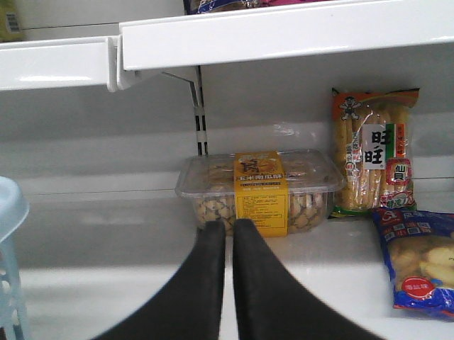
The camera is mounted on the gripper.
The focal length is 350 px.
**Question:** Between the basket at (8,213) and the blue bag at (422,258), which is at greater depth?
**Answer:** the blue bag

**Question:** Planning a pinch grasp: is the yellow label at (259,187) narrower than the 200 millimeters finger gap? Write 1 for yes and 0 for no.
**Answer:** 1

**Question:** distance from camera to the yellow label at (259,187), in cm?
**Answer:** about 47.9 centimeters

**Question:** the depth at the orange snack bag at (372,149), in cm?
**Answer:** about 54.2 centimeters

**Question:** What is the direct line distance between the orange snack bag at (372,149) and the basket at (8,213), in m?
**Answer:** about 0.484 meters

